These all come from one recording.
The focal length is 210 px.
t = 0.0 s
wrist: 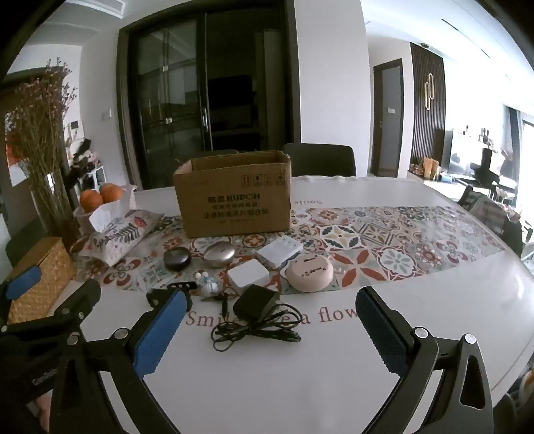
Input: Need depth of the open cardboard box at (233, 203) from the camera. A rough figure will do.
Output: 395 millimeters
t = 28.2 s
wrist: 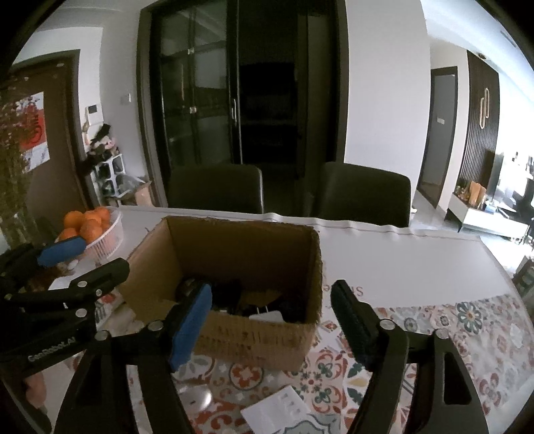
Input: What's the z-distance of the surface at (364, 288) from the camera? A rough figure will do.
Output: 365 millimeters
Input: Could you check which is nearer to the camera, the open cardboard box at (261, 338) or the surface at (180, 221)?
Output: the open cardboard box at (261, 338)
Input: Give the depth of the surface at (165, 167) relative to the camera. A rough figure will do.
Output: 1600 millimeters
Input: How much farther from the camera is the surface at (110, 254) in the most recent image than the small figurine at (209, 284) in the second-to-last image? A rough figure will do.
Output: 150 millimeters
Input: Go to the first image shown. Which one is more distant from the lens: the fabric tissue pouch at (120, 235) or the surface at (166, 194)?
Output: the surface at (166, 194)
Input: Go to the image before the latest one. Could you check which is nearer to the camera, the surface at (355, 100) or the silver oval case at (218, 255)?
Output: the silver oval case at (218, 255)
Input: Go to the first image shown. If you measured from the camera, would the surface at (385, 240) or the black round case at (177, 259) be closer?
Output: the black round case at (177, 259)
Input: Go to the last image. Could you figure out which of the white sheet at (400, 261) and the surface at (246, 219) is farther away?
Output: the surface at (246, 219)
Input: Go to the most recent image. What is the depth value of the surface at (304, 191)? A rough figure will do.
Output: 1657 millimeters
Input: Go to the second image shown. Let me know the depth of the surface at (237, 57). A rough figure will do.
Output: 1034 millimeters
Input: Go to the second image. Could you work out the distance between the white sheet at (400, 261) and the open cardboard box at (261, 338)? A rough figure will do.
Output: 408 millimeters
